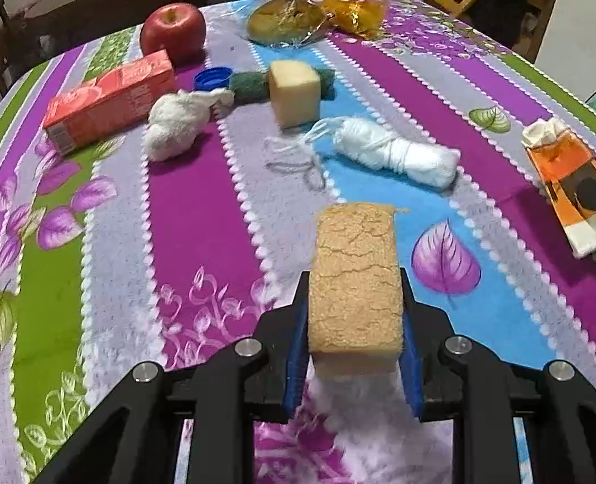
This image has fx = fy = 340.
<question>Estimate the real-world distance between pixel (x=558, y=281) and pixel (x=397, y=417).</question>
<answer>12.6 cm.</answer>
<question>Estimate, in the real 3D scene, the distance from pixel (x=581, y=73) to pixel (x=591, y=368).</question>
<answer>156.9 cm.</answer>
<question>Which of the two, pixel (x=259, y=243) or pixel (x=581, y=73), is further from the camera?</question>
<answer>Pixel (x=581, y=73).</answer>
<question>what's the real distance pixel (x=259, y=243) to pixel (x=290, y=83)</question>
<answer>11.8 cm.</answer>
